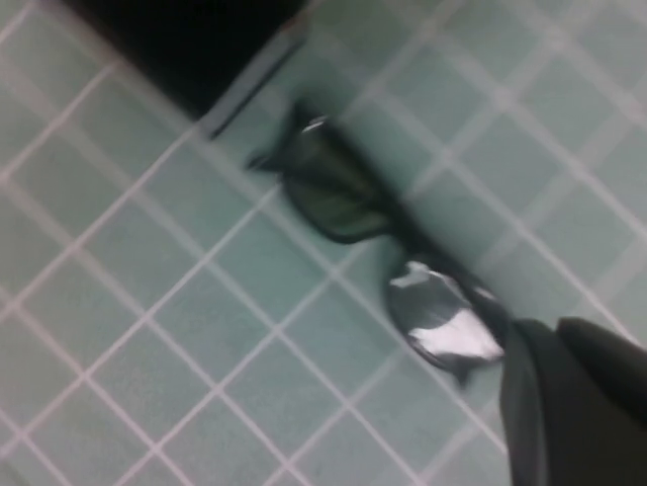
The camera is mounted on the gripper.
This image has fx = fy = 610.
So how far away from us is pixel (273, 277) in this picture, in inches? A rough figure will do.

12 in

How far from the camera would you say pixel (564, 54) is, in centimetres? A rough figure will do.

31 cm

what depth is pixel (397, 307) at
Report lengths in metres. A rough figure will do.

0.30 m

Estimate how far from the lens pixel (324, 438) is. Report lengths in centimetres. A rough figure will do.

29 cm

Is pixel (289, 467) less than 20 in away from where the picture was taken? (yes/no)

yes

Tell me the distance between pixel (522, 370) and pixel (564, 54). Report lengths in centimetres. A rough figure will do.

25 cm

